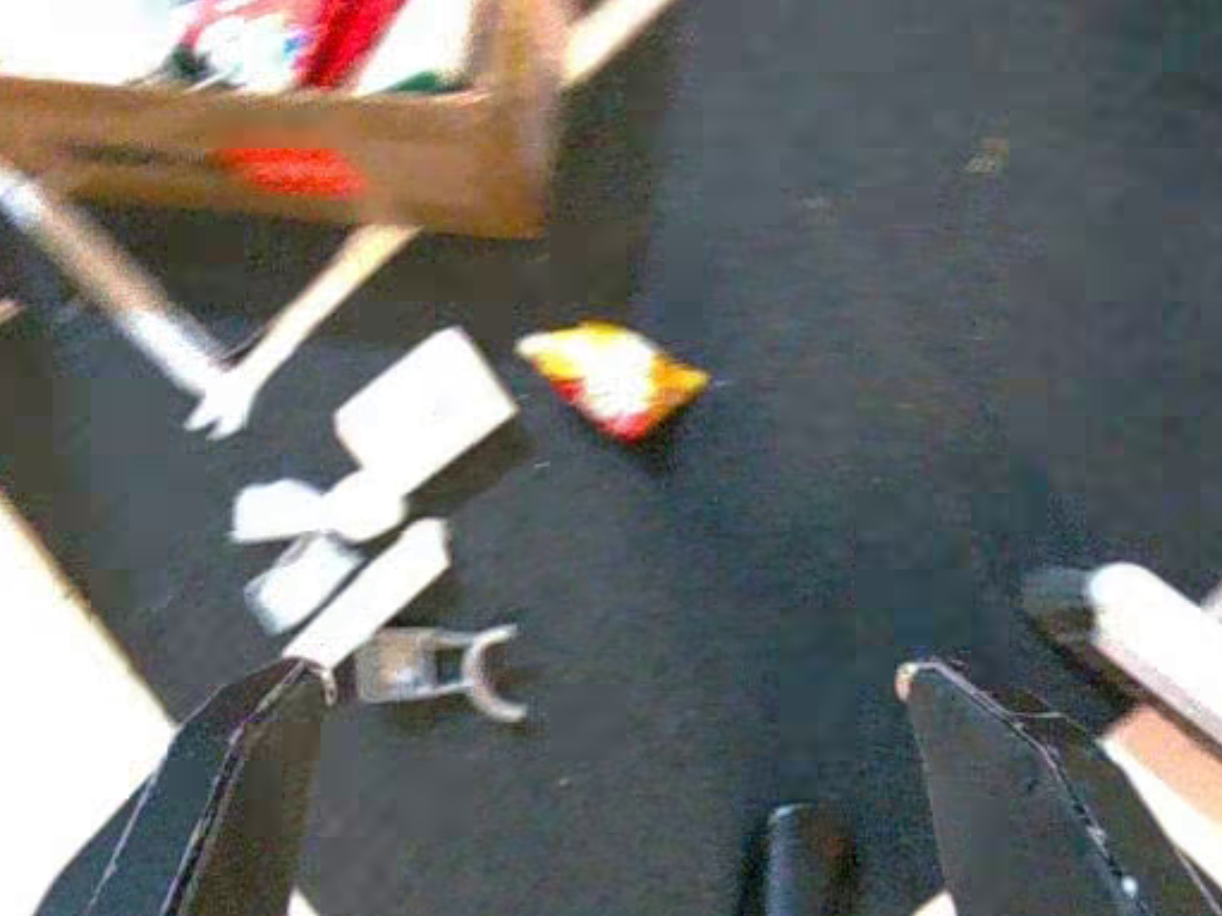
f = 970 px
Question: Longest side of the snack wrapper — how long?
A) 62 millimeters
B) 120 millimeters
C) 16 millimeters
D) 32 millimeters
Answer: B)

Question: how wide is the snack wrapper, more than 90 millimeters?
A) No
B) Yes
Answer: A)

